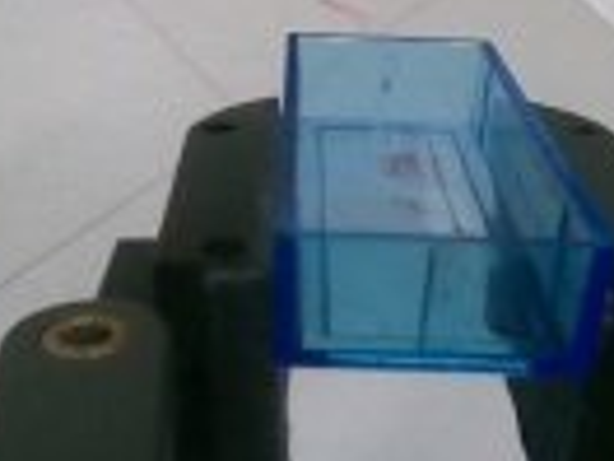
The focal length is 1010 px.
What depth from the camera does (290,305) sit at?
88 millimetres

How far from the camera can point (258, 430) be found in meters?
0.089

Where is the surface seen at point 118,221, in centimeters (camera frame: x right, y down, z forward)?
(-3.6, -0.2, 19.5)

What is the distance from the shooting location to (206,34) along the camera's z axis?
0.223 m

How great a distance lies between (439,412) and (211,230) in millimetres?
112

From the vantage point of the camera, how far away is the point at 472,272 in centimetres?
8.8

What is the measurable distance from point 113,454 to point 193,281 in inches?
0.89

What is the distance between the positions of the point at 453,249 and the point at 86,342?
3.2cm

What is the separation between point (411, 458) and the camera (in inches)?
7.33

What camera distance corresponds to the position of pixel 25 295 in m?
0.183

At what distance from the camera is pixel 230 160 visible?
0.347 feet

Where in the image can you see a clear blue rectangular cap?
(439, 202)

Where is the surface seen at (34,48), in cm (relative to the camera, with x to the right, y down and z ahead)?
(-5.6, -3.7, 21.0)

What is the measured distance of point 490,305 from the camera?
8.9 cm
